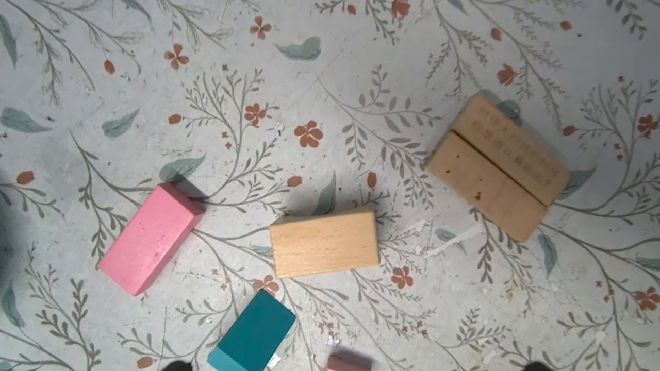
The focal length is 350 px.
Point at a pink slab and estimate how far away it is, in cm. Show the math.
Position in the image: (147, 243)
Edges: (117, 283), (184, 194)
Span in the image = √((184 − 117)² + (283 − 194)²) = 111 px
Physical span ≈ 6.4 cm
Distance = focal length × physical span ÷ span in the image = 350 × 6.4 ÷ 111 = 20.2 cm
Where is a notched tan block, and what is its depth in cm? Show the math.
Position in the image: (319, 245)
Edges: (272, 250), (376, 238)
Span in the image = √((376 − 272)² + (250 − 238)²) = 105 px
Physical span ≈ 5.8 cm
Distance = focal length × physical span ÷ span in the image = 350 × 5.8 ÷ 105 = 19.3 cm
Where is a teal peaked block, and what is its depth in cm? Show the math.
Position in the image: (240, 356)
Edges: (233, 325), (272, 355)
Span in the image = √((272 − 233)² + (355 − 325)²) = 49 px
Physical span ≈ 2.9 cm
Distance = focal length × physical span ÷ span in the image = 350 × 2.9 ÷ 49 = 20.7 cm
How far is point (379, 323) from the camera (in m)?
0.227
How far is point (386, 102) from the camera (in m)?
0.220
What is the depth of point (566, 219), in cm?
22.5
